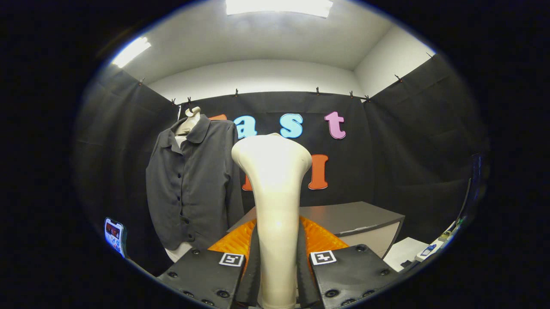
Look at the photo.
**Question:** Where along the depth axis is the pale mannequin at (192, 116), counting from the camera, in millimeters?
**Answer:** Along the camera's viewing axis, the pale mannequin at (192, 116) is 538 mm out.

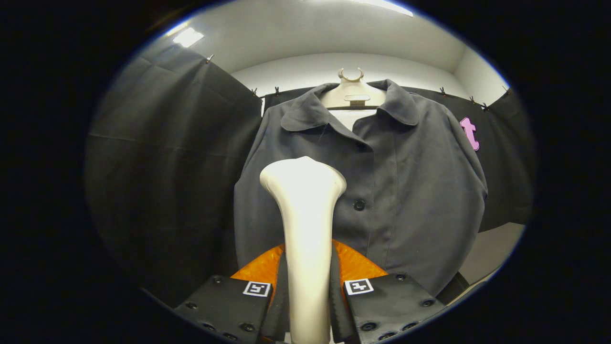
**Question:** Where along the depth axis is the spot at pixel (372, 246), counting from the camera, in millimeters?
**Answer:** Along the camera's viewing axis, the spot at pixel (372, 246) is 201 mm out.

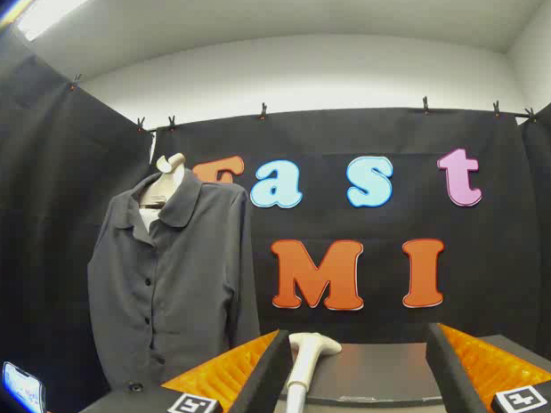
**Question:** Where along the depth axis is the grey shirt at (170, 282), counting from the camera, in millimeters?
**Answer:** Along the camera's viewing axis, the grey shirt at (170, 282) is 593 mm out.

